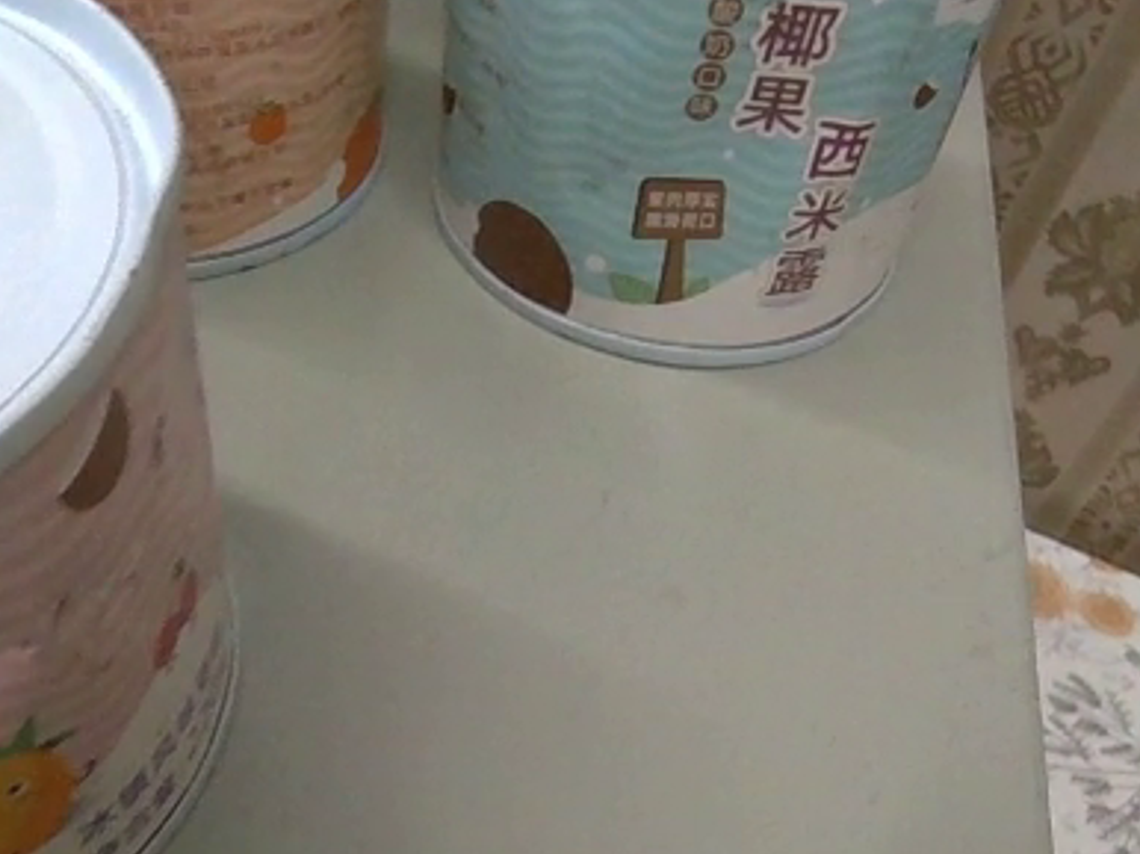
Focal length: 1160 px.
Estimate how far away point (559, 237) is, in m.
0.154
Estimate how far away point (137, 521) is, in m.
0.082
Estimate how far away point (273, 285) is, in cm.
16.6
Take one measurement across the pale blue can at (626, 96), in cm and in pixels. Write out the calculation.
Real span ~ 6.7 cm
Endpoints: (444, 96), (958, 96)
Span in the image = 958 - 444 = 514 px
